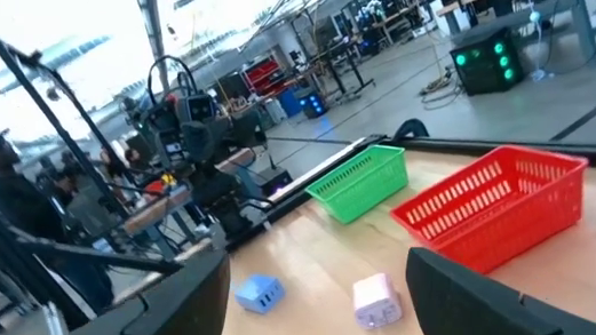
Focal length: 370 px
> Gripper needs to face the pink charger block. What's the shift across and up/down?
0.073 meters right / 0.160 meters down.
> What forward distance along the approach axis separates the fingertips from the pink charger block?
0.197 meters.
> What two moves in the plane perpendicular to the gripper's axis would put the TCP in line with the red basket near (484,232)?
0.158 meters right / 0.082 meters down.
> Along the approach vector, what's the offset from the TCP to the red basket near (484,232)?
0.193 meters.
